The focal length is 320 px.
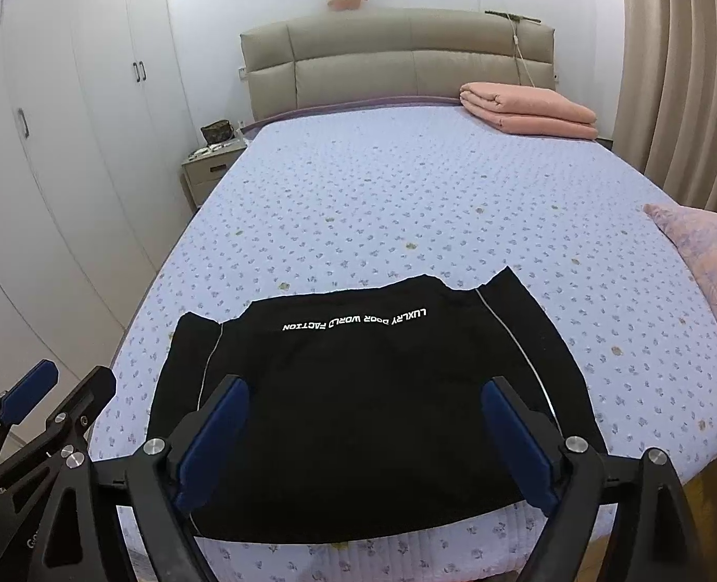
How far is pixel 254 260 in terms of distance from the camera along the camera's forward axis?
2.083ft

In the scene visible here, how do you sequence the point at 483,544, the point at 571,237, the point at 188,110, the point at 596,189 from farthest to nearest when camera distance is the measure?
the point at 188,110 → the point at 596,189 → the point at 571,237 → the point at 483,544

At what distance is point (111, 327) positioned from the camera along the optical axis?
3.578 ft

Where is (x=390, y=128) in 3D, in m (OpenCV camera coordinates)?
(0.140, -0.730, 1.308)

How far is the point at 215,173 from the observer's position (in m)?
1.788

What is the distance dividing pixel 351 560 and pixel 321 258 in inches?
19.93

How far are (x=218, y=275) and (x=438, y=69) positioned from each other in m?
1.713

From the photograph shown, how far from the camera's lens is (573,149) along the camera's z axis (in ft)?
3.641

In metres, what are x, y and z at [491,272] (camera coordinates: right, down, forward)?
(0.240, -0.034, 0.546)

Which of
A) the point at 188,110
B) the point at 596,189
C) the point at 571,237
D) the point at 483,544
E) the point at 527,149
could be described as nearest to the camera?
the point at 483,544

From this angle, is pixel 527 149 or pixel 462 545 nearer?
pixel 462 545

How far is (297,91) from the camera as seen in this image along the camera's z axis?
159.6cm

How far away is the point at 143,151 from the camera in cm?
138.1

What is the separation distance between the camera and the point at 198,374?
350 millimetres

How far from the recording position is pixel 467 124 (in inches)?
52.70

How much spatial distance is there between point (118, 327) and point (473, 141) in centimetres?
170.2

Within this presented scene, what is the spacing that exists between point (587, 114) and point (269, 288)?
5.650ft

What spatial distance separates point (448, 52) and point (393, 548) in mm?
2125

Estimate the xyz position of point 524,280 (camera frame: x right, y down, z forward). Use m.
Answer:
(0.297, -0.019, 0.523)

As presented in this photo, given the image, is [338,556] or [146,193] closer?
[338,556]

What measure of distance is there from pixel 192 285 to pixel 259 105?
1534mm

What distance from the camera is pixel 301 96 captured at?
1.611 metres

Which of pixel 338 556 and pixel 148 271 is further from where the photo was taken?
pixel 148 271
